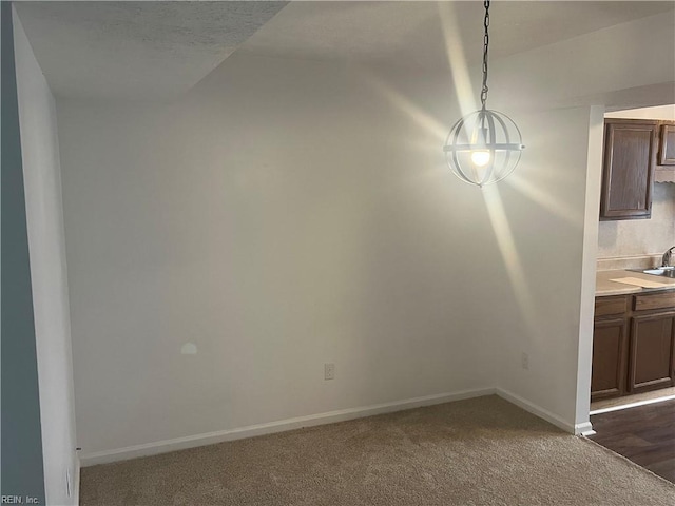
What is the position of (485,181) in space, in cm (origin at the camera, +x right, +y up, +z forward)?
(68, 33, 257)

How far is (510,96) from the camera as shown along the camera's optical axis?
3725 millimetres

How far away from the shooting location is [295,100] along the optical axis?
11.8 ft

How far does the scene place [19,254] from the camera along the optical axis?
147 centimetres

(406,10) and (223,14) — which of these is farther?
(406,10)

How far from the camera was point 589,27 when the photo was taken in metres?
2.98

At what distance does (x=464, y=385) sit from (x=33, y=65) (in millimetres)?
3622

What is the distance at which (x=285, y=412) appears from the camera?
3846 mm

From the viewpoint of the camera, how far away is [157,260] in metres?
3.39

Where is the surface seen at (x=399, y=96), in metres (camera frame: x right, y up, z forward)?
(0.43, 1.09, 3.88)

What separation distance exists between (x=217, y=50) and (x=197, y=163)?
4.88ft

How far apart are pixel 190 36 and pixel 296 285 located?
217 cm

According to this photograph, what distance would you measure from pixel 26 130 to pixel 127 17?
456 mm

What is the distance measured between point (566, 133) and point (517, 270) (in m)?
1.06

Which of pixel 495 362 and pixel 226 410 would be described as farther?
pixel 495 362

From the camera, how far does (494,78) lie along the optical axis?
3822mm

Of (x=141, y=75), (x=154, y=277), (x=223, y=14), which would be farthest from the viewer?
(x=154, y=277)

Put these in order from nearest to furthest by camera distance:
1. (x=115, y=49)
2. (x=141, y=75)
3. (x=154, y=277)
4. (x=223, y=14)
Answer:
(x=223, y=14) → (x=115, y=49) → (x=141, y=75) → (x=154, y=277)

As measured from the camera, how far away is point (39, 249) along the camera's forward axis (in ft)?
5.80

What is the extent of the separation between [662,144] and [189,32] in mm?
4031

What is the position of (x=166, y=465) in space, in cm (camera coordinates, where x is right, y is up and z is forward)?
(-104, -129, 338)

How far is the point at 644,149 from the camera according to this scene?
171 inches

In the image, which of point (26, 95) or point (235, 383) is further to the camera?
point (235, 383)
